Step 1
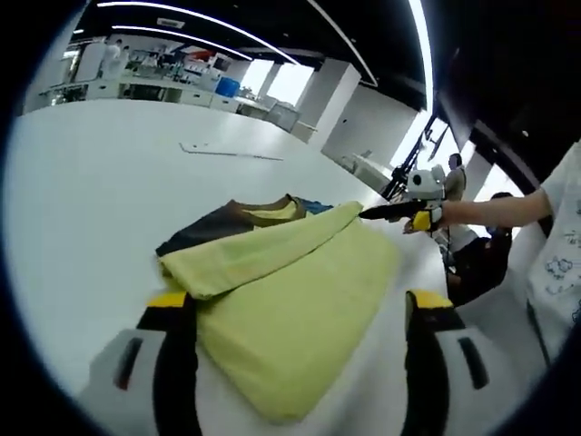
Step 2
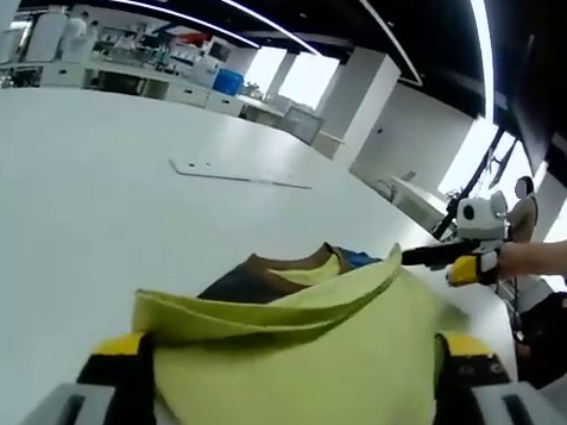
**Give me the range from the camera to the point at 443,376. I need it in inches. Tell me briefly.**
In camera coordinates, the point at 443,376 has a depth of 2.6 in.

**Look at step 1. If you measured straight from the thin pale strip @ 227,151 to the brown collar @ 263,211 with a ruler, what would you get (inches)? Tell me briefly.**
The 3D distance between the thin pale strip @ 227,151 and the brown collar @ 263,211 comes to 9.1 in.

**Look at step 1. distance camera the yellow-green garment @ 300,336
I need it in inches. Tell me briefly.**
The yellow-green garment @ 300,336 lies at roughly 5.4 in from the camera.

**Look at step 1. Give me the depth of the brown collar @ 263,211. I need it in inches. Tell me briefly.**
The camera is separated from the brown collar @ 263,211 by 10.5 in.

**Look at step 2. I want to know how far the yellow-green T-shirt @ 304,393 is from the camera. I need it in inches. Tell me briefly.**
The distance from the camera to the yellow-green T-shirt @ 304,393 is 5.1 in.

